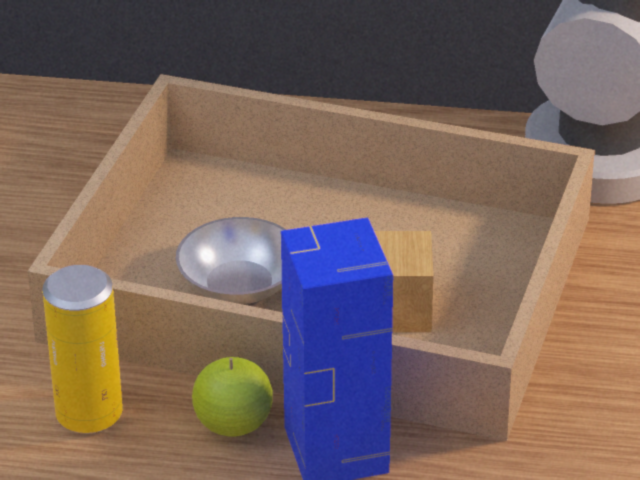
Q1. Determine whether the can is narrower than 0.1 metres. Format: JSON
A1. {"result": true}

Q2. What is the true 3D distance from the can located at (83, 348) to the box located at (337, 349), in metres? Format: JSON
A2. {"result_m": 0.20}

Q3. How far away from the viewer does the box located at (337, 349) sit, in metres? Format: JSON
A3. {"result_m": 1.62}

